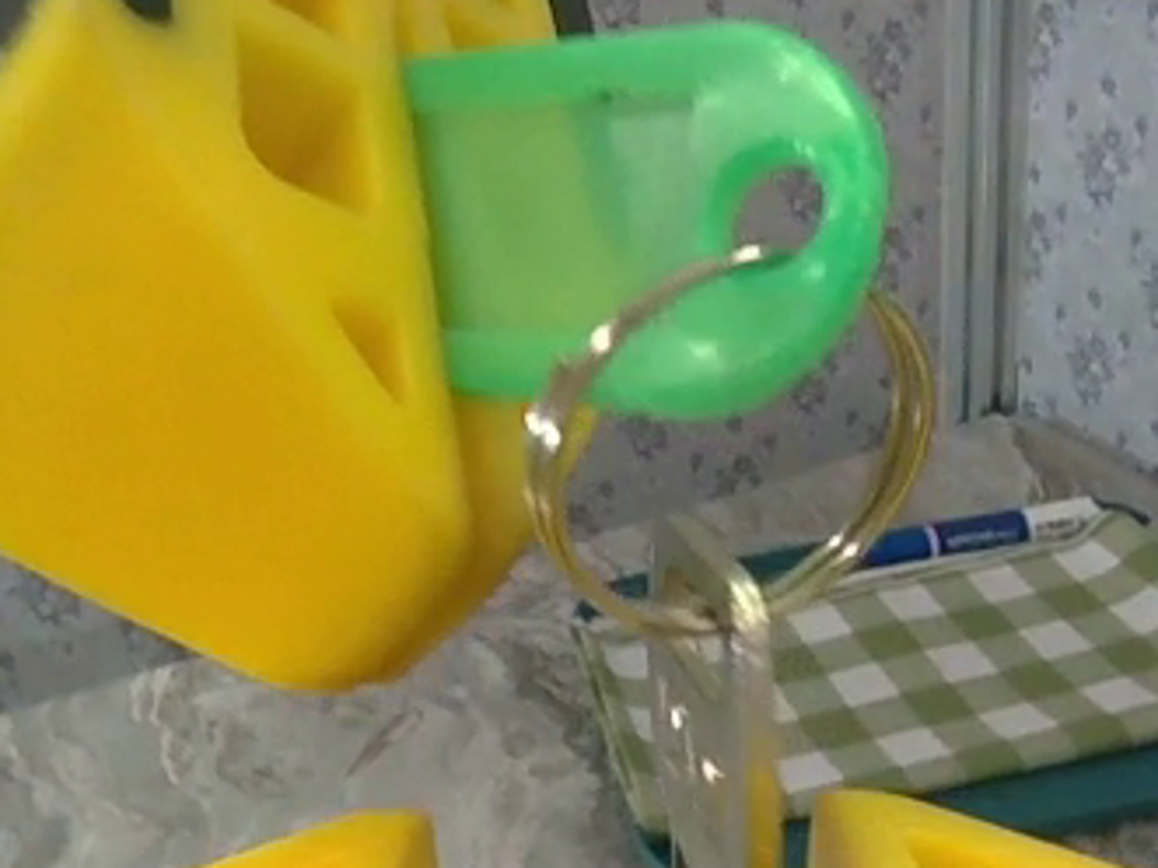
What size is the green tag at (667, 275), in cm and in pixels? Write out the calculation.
True size ≈ 2.3 cm
Opposite edges: (634, 28), (687, 417)
Size in pixels = √((687 - 634)² + (417 - 28)²) = 393 px
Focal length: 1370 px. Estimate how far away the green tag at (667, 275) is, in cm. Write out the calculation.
Depth = focal length · true size / size in pixels = 1370 · 2.3 / 393 = 8.0 cm
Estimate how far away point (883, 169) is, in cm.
6.9
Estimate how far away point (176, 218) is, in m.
0.071
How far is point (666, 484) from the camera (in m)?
0.857
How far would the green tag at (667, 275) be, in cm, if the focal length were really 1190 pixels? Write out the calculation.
Depth = focal length · true size / size in pixels = 1190 · 2.3 / 393 = 7.0 cm
